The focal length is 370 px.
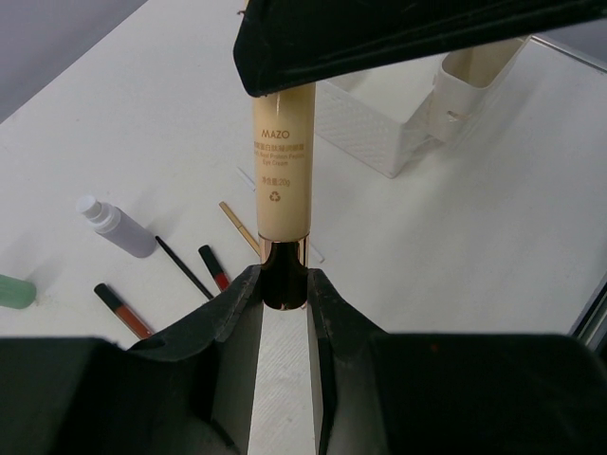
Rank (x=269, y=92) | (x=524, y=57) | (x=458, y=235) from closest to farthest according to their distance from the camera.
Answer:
(x=269, y=92)
(x=458, y=235)
(x=524, y=57)

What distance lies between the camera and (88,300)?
1.318ft

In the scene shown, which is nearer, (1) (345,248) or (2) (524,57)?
(1) (345,248)

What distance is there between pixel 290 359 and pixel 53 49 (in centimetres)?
55.6

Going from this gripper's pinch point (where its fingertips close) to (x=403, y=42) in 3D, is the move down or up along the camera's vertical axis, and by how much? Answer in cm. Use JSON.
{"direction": "up", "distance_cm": 5.3}

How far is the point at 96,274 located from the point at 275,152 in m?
0.381

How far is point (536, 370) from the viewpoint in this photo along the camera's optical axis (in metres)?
0.032

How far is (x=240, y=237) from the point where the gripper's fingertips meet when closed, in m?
0.265

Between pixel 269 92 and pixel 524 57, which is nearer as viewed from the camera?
pixel 269 92

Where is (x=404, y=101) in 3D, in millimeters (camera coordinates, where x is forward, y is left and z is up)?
(444, -127, 159)

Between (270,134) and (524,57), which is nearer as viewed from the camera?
(270,134)

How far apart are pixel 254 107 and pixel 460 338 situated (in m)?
0.092

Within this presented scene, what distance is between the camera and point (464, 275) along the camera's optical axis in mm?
367

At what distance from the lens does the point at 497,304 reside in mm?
354

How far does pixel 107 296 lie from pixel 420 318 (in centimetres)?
32.3

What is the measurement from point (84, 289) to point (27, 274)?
0.260 ft

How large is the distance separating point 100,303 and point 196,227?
132 mm

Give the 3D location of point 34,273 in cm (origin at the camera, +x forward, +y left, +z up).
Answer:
(42.1, 30.4, -4.6)

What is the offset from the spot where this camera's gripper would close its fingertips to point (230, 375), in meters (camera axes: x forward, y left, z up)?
(-0.060, 0.011, -0.017)

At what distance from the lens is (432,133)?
0.363 m

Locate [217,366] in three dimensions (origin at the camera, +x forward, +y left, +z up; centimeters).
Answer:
(7.5, 1.7, -2.7)

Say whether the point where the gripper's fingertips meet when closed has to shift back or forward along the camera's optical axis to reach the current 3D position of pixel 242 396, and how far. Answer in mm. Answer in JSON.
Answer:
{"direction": "back", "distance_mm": 44}

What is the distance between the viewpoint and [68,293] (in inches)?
16.03

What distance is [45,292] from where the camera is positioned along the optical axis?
1.348 ft

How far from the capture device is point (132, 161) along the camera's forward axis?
46.1cm

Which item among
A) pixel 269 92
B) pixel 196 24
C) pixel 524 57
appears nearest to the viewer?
pixel 269 92

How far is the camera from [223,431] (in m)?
0.082
